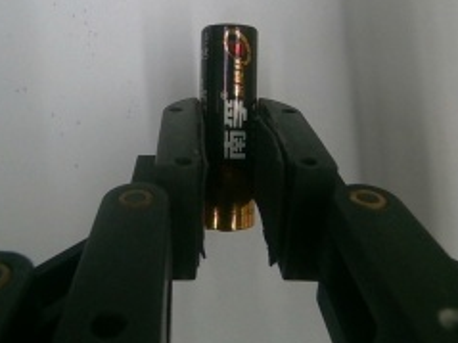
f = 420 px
In the real world, the longest dimension of the battery is about 4.6 cm.
For the battery, the width is 1.1 cm.
From the lens, the battery is about 9.0 cm away.
